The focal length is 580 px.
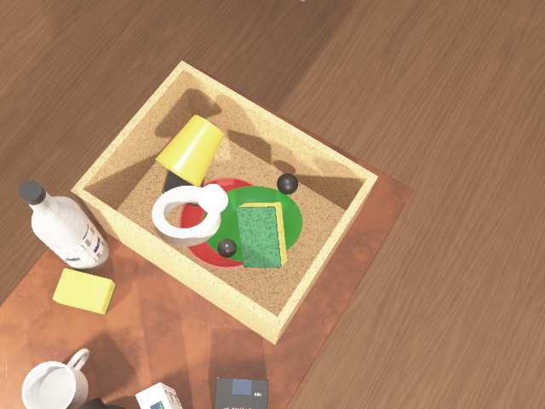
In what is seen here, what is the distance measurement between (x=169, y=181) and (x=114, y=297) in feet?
0.75

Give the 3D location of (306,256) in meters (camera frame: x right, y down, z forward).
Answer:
(0.064, 0.097, 1.075)

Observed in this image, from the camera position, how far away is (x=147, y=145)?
1.06m

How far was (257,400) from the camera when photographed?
915 millimetres

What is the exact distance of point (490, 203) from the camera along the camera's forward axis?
2020 mm

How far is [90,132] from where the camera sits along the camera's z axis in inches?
80.96

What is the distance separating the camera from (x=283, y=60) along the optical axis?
219.9 cm

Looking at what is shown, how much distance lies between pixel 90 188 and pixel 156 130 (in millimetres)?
173

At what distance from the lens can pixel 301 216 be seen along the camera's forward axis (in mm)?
1029

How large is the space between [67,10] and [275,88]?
34.25 inches

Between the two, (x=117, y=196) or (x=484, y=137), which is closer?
(x=117, y=196)

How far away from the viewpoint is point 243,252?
3.056ft

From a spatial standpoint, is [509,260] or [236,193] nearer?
[236,193]

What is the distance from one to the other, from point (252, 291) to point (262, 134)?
286mm

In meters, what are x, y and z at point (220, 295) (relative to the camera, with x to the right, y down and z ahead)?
(-0.083, 0.144, 0.918)

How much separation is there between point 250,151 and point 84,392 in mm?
528

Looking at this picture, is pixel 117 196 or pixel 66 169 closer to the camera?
pixel 117 196

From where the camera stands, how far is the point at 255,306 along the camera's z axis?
34.28 inches

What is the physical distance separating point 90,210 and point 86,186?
5.8 centimetres

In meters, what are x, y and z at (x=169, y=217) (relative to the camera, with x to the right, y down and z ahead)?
(-0.195, 0.025, 1.092)

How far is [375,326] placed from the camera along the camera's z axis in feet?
6.07

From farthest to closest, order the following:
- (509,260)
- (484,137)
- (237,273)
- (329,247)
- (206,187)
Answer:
1. (484,137)
2. (509,260)
3. (237,273)
4. (206,187)
5. (329,247)

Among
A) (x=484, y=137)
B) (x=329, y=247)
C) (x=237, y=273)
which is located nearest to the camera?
(x=329, y=247)
